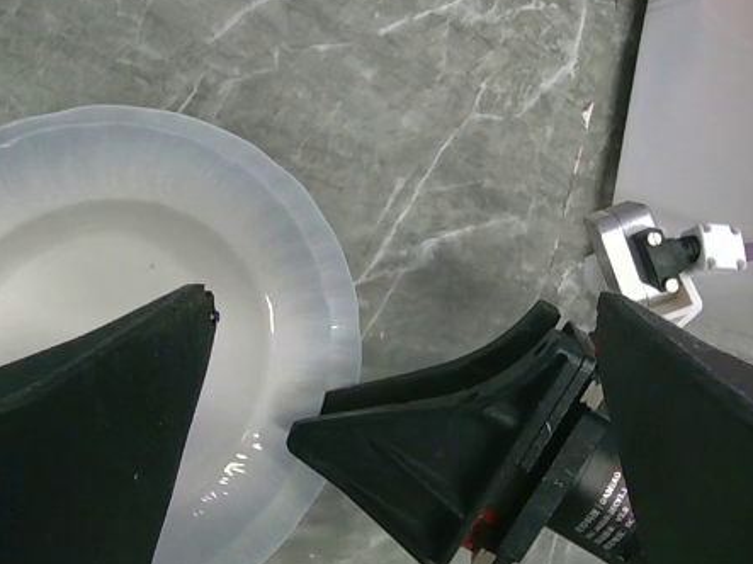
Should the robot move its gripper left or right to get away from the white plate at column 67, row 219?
right
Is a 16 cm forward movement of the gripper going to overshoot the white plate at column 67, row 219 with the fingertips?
yes
